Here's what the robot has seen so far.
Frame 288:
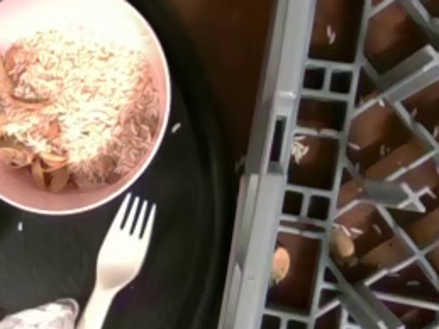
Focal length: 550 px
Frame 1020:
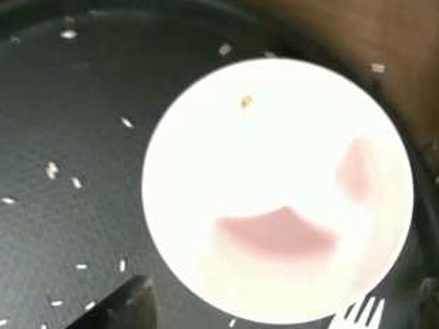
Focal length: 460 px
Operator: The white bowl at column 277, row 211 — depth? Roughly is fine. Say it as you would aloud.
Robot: twenty-three centimetres
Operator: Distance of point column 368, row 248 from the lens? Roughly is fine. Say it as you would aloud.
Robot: twenty-two centimetres
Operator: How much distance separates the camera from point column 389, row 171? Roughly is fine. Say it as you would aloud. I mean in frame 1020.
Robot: twenty-one centimetres
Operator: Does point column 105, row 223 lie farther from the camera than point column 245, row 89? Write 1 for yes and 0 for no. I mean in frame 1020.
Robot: 1
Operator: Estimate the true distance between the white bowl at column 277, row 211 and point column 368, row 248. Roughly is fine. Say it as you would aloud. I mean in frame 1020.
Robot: five centimetres
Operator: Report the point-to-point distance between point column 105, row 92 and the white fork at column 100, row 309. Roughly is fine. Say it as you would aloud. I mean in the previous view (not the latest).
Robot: twelve centimetres
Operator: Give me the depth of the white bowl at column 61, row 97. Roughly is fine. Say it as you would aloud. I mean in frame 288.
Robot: thirty centimetres
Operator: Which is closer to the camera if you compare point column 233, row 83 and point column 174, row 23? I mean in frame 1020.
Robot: point column 233, row 83
